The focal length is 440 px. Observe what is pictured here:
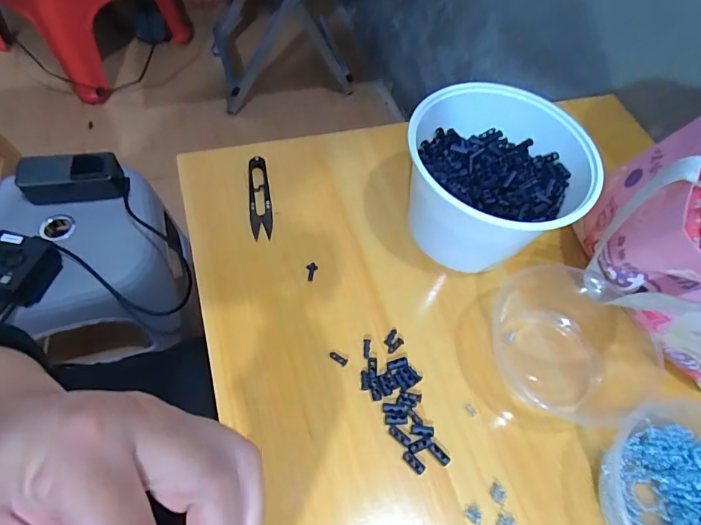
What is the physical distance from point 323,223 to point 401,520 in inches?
10.85

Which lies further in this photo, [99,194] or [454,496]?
[99,194]

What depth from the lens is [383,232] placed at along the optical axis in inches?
18.21

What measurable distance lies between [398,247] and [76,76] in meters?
1.040

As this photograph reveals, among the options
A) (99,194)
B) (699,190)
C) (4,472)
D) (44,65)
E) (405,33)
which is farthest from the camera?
(405,33)

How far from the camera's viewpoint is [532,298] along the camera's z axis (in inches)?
16.67

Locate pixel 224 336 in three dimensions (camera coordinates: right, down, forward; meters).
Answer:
(-0.111, 0.066, 0.391)

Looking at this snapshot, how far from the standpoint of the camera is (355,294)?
422mm

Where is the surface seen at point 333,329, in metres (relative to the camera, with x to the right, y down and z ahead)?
(-0.015, 0.061, 0.401)

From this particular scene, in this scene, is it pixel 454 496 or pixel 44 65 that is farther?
pixel 44 65

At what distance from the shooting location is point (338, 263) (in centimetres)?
43.8

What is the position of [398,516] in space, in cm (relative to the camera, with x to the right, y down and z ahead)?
(3.6, 19.2, 33.5)

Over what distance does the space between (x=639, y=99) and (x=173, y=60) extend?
114.5cm

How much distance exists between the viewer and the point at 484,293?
442 mm

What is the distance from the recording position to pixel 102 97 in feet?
3.697

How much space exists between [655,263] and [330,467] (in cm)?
29.4

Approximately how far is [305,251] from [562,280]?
9.61 inches

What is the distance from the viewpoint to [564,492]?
0.353m

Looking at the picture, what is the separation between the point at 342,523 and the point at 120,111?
1.163 m

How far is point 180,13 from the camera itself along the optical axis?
1.192 metres

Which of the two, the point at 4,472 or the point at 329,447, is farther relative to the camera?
the point at 329,447

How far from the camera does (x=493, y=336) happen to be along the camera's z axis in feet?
1.371

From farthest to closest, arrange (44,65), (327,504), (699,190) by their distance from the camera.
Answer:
(44,65) > (699,190) > (327,504)
